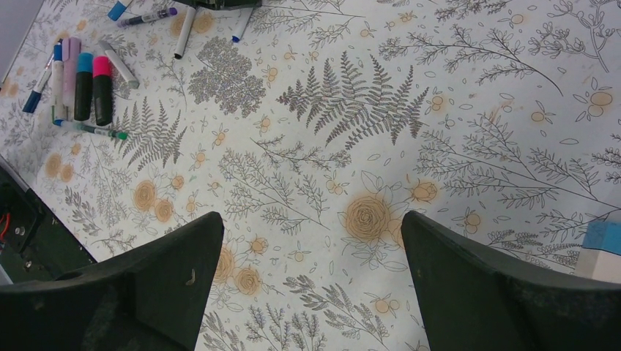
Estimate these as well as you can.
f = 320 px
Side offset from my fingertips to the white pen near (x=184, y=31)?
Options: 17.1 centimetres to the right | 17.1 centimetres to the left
17.1 centimetres to the left
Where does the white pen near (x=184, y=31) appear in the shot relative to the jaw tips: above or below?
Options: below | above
above
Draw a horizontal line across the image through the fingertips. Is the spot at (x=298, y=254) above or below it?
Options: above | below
below
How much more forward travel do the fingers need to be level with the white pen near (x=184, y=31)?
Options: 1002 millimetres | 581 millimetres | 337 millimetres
337 millimetres
